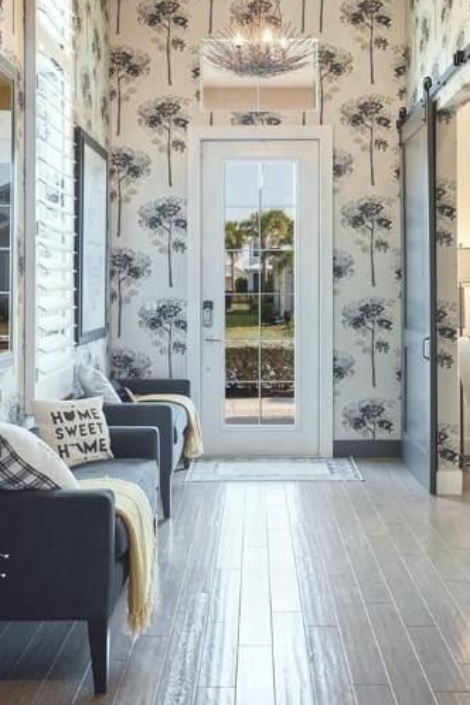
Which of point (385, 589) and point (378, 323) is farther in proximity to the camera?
point (378, 323)

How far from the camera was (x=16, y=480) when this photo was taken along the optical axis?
289cm

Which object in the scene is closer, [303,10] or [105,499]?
[105,499]

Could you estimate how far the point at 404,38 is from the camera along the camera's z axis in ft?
21.3

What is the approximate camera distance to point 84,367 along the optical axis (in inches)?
208

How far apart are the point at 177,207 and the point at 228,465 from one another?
6.40ft

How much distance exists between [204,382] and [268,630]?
3.44 metres

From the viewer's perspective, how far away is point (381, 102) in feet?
21.4

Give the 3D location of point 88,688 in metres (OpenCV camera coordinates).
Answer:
(-0.46, 1.06, 2.88)

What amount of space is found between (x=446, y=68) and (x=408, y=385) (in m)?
2.29

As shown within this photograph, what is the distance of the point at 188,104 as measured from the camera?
21.4 feet

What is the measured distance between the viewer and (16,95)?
402 cm

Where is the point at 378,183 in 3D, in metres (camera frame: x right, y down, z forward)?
(1.08, -1.27, 6.54)

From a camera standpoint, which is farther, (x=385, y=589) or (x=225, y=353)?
(x=225, y=353)

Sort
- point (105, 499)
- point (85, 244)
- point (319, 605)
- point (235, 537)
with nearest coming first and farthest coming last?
point (105, 499) < point (319, 605) < point (235, 537) < point (85, 244)

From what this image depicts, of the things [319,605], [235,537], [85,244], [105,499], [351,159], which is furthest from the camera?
[351,159]

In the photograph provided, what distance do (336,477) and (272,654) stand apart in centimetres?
289

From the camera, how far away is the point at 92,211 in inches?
227

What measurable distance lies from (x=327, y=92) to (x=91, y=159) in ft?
6.41

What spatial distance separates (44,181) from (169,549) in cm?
191

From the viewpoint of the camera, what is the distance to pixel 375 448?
6661mm

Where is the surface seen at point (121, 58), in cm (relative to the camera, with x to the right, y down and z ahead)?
(-86, -221, 654)

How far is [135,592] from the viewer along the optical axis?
3085 mm
